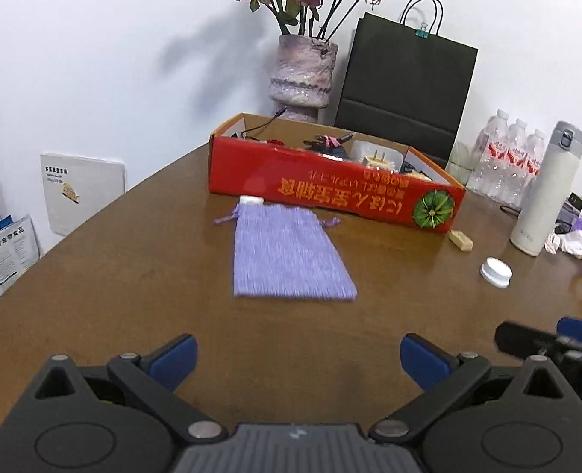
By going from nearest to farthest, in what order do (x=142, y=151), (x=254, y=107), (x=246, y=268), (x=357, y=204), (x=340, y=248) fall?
(x=246, y=268), (x=340, y=248), (x=357, y=204), (x=254, y=107), (x=142, y=151)

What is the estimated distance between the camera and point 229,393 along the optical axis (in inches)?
6.20

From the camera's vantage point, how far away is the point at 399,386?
0.178 metres

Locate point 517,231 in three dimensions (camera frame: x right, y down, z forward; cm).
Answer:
(37.8, -1.5, 43.6)

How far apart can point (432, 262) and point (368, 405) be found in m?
0.211

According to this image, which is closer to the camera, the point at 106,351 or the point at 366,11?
the point at 106,351

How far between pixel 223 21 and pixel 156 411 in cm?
82.6

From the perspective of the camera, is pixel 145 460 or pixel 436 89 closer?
pixel 145 460

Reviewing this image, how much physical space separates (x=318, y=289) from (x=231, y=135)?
0.994 feet

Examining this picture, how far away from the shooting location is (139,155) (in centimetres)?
83.7

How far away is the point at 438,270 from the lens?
31.6cm

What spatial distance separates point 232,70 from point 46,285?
67.4 centimetres

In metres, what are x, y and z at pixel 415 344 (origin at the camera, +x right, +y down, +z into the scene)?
(0.051, 0.044, 0.119)

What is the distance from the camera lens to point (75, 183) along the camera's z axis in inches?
35.51

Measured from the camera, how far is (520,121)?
60.4 centimetres

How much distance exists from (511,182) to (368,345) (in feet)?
2.352

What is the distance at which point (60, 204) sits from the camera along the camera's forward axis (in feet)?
3.126

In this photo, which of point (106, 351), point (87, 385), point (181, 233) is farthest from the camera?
point (181, 233)

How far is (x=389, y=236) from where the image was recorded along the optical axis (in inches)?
14.34

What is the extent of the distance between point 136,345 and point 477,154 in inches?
30.71

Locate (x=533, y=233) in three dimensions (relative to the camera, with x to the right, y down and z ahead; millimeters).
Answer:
(393, -12, 409)

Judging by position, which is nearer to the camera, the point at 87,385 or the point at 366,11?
the point at 87,385

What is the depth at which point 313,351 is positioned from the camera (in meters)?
0.196
